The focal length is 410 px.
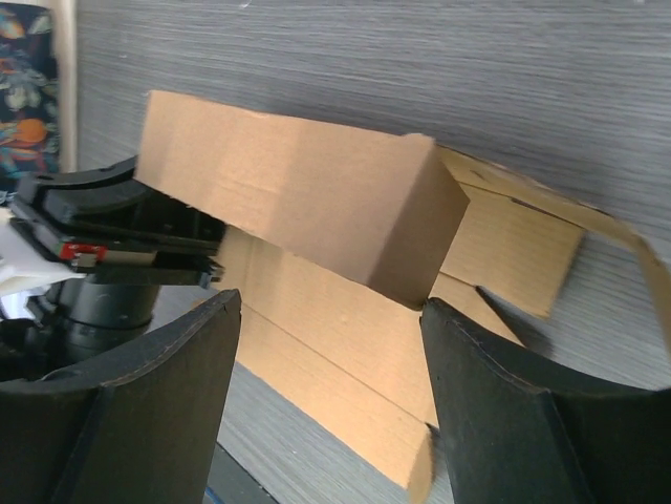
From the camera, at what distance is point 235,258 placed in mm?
332

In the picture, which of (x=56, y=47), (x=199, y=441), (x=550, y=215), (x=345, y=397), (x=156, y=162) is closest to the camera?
(x=199, y=441)

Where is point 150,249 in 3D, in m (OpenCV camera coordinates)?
(-0.101, -0.001, 0.221)

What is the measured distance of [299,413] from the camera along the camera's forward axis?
0.311m

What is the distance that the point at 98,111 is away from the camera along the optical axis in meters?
0.446

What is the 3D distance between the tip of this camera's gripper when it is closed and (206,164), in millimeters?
91

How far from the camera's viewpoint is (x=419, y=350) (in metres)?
0.240

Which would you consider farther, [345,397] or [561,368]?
[345,397]

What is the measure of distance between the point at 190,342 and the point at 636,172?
18.2cm

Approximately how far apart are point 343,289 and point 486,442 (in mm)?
186

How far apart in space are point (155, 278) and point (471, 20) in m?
0.212

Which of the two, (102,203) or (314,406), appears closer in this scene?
(102,203)

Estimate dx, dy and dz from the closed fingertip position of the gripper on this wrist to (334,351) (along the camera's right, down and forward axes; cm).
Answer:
(0.1, 4.9, 12.9)

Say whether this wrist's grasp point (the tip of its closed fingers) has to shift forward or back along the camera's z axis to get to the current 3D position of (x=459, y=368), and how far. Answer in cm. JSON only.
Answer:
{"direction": "back", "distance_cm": 4.7}

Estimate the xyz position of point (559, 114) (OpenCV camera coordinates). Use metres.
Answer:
(0.099, -0.061, 0.182)

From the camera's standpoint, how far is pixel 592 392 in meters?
0.062

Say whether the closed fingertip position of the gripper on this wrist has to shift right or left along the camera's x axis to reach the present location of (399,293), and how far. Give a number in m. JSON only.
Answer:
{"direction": "right", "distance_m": 0.025}

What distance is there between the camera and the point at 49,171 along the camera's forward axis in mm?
473

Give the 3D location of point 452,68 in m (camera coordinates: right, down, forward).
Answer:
(0.059, -0.093, 0.208)

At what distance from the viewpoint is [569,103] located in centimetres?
17.9

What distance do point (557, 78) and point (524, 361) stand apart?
15.0cm

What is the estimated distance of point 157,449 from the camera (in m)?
0.082

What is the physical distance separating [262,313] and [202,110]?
172mm

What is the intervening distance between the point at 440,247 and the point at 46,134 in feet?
1.601

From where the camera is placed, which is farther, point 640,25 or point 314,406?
point 314,406

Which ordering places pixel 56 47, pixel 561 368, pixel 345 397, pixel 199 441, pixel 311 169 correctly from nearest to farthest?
pixel 561 368 → pixel 199 441 → pixel 311 169 → pixel 345 397 → pixel 56 47

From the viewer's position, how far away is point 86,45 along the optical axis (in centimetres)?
44.4
